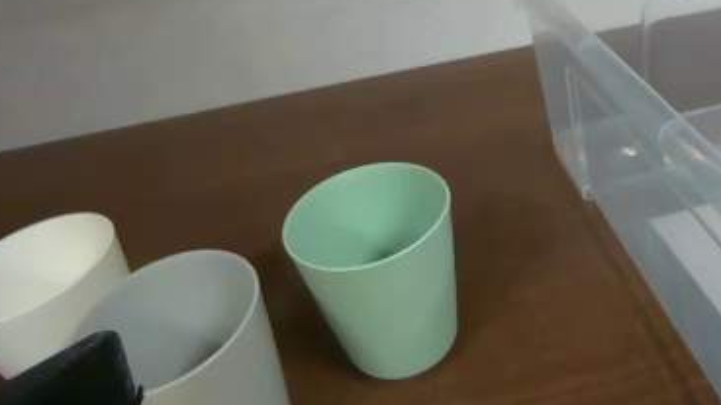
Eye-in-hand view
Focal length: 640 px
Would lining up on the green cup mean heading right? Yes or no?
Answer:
no
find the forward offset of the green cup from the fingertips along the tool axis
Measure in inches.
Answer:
8.3 in
